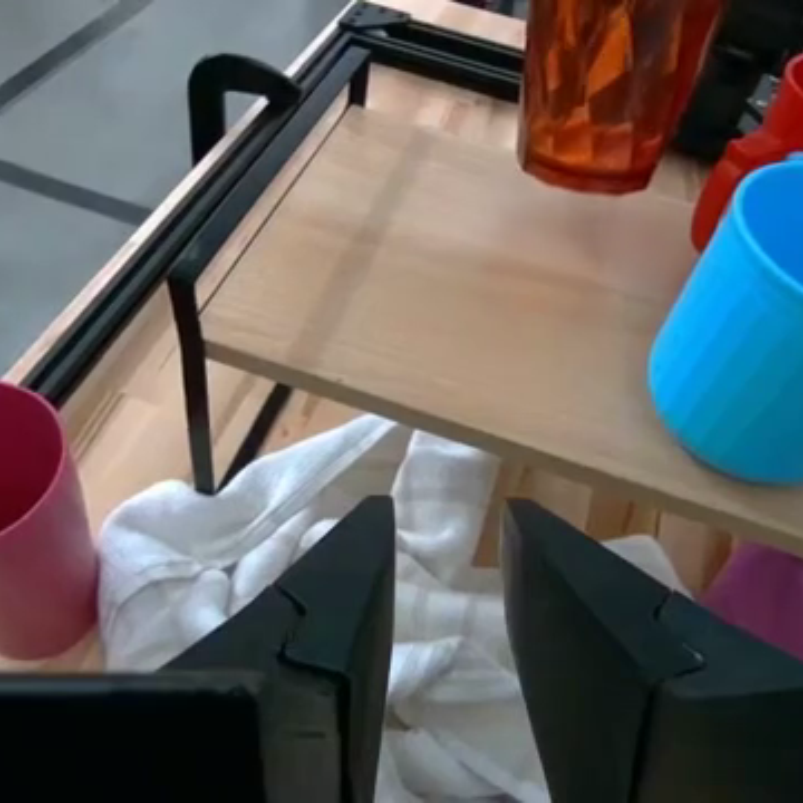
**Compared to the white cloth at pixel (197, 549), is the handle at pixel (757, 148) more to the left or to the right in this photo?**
right

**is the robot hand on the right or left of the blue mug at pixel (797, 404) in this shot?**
left

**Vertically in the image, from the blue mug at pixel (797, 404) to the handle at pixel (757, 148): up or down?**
up

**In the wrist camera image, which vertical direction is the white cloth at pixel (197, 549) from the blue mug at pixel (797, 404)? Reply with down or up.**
down

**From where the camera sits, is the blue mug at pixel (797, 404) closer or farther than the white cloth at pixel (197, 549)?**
closer

